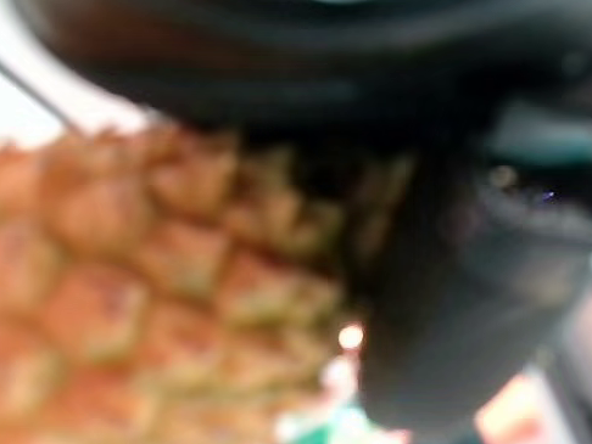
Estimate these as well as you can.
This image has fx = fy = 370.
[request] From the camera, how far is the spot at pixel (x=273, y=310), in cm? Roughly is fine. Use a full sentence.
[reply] The camera sees the spot at pixel (x=273, y=310) at a depth of 7 cm.
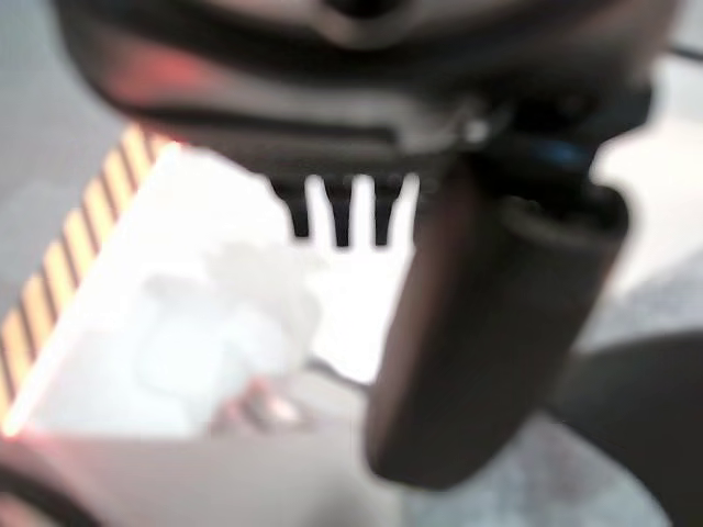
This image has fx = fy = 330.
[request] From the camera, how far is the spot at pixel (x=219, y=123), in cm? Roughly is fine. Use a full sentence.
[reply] The camera sees the spot at pixel (x=219, y=123) at a depth of 5 cm.
